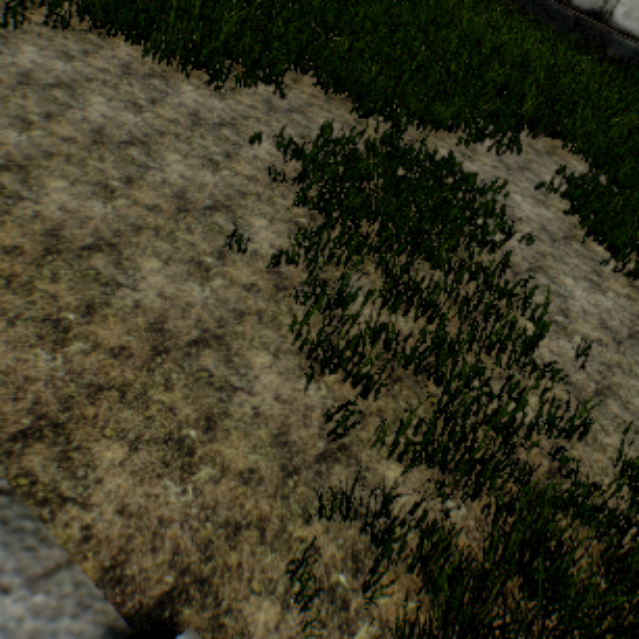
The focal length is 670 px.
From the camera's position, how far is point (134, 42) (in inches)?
270

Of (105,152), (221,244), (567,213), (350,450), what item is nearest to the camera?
(350,450)

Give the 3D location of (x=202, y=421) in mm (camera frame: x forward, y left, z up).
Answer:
(3690, 575, -482)

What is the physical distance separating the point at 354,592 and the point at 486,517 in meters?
0.86

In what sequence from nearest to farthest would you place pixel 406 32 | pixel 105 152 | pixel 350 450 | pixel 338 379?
pixel 350 450 → pixel 338 379 → pixel 105 152 → pixel 406 32

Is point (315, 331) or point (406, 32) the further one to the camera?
point (406, 32)

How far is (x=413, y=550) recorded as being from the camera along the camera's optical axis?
3.48 metres

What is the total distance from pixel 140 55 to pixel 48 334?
4049 millimetres

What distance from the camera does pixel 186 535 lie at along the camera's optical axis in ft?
10.6

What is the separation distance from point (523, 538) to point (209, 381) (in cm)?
182

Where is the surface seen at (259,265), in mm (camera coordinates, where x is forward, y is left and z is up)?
(4756, 407, 407)

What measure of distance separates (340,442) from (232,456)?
0.60 metres

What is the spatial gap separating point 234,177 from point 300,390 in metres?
2.24

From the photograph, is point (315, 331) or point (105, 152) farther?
point (105, 152)

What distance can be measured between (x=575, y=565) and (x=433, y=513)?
80 cm

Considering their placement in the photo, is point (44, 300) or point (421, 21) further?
point (421, 21)

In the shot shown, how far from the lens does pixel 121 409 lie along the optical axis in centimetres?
361

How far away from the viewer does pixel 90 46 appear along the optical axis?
6539mm

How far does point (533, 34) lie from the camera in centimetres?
1231

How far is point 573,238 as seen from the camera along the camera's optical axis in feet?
21.5

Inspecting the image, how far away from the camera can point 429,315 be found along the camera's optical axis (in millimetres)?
4782

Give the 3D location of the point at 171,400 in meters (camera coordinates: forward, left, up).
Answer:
(3.73, 0.74, -0.38)

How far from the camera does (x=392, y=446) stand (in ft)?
12.4
